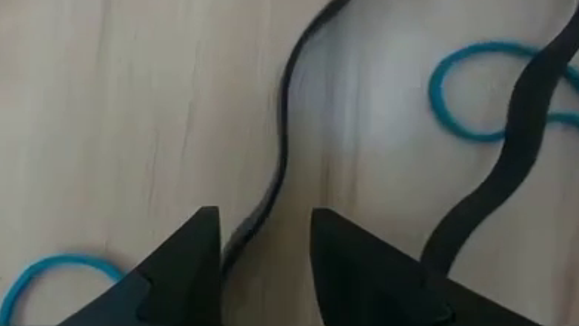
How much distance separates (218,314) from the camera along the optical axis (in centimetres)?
9.5

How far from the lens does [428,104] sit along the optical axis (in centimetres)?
12.1

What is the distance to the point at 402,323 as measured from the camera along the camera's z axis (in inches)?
2.62

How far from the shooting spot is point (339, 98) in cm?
11.9

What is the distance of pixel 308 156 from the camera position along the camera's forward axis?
119mm

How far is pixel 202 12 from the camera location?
0.383ft

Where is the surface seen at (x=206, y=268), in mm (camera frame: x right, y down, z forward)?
(-14, 17, 78)

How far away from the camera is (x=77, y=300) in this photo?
117 millimetres

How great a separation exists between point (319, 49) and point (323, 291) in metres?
0.06

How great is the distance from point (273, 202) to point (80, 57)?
6.1 centimetres

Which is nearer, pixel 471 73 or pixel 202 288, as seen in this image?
pixel 202 288

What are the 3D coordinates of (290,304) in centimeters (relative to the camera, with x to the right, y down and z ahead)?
(0.0, 3.5, 12.0)

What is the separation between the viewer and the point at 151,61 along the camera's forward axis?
0.12m

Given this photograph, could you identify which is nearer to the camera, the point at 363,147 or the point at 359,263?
the point at 359,263

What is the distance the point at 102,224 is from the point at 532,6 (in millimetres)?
117
